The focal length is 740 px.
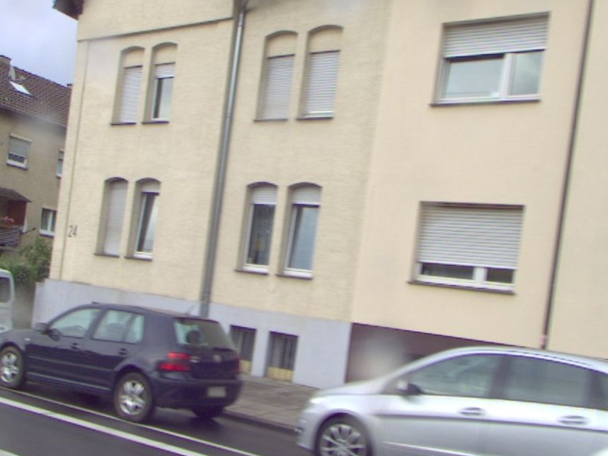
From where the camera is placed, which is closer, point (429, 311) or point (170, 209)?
point (429, 311)

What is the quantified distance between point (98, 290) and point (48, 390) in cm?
724

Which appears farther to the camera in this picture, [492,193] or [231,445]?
[492,193]

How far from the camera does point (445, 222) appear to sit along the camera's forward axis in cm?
1400

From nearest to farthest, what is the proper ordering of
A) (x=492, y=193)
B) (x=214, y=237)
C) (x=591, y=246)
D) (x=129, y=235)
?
(x=591, y=246) < (x=492, y=193) < (x=214, y=237) < (x=129, y=235)

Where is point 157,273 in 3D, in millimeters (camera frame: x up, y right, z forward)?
(-1026, -3452, 17215)

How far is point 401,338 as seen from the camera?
1387 centimetres

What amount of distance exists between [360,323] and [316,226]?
8.57 feet

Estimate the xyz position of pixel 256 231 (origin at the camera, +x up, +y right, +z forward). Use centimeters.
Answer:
(-8, -111, 1680)

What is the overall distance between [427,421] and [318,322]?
24.9ft

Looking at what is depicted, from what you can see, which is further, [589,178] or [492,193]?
[492,193]

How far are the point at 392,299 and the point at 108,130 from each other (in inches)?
348

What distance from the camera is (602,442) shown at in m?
6.62

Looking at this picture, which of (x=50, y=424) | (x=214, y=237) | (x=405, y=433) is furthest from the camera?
(x=214, y=237)

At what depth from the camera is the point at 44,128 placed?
3388 cm

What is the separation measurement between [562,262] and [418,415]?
5923 millimetres

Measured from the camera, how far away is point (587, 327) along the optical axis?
12.0 metres

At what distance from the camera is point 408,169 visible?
47.0 ft

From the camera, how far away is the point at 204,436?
8.82 m

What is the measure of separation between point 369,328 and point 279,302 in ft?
7.19

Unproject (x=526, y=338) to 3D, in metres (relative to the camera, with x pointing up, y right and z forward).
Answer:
(-1.81, 3.71, 12.70)

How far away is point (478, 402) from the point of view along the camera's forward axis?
23.7ft

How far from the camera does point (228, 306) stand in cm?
1614
